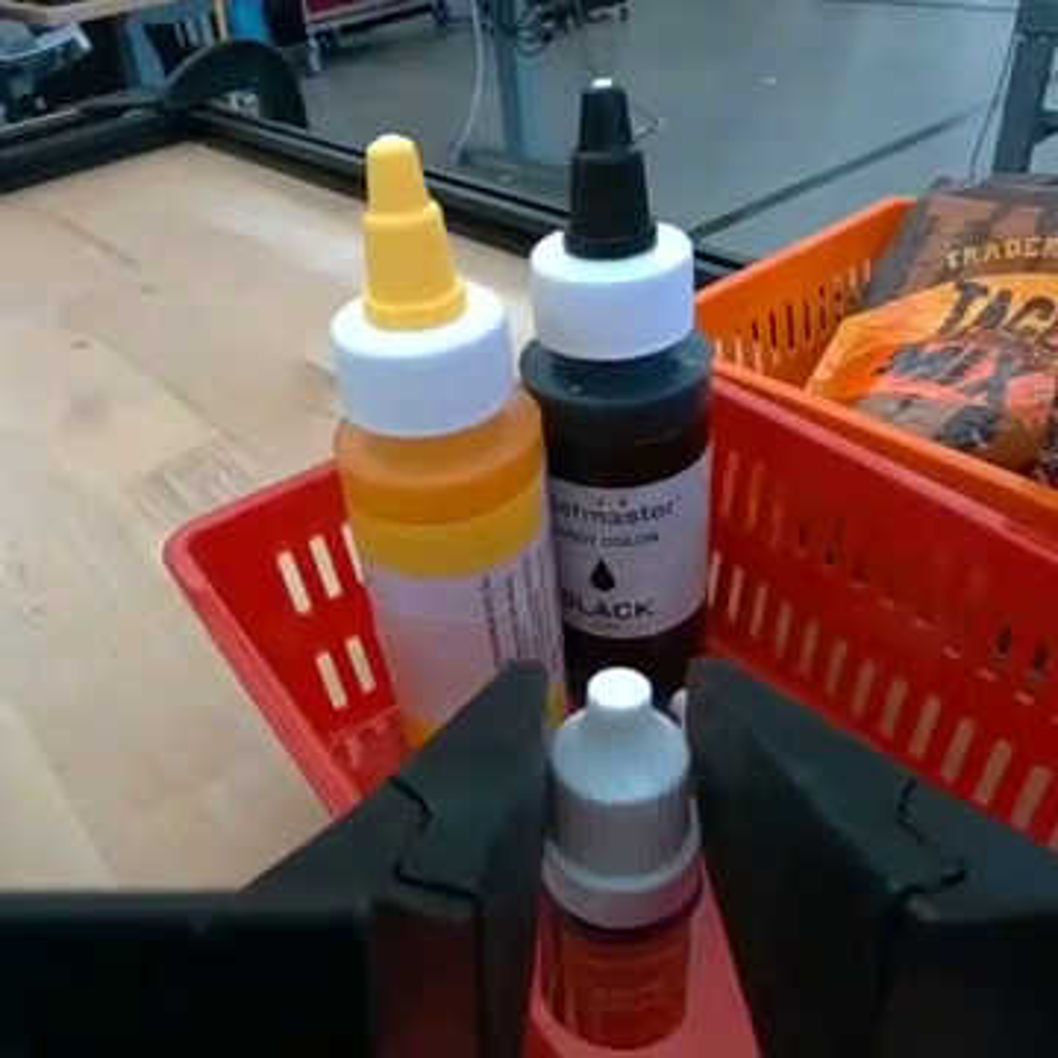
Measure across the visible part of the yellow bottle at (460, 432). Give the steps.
Physical size ≈ 3.2 cm
Opposite edges: (337, 453), (540, 419)
Size in the image = sqrt((540 - 337)^2 + (453 - 419)^2) = 206 px
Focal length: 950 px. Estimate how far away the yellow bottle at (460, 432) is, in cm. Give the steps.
Depth = focal length * physical size / size in the image = 950 * 3.2 / 206 = 14.8 cm
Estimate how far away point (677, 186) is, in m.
2.893
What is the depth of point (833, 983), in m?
0.068
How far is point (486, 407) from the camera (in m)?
0.141
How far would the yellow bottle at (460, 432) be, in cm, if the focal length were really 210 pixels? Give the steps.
Depth = focal length * physical size / size in the image = 210 * 3.2 / 206 = 3.3 cm
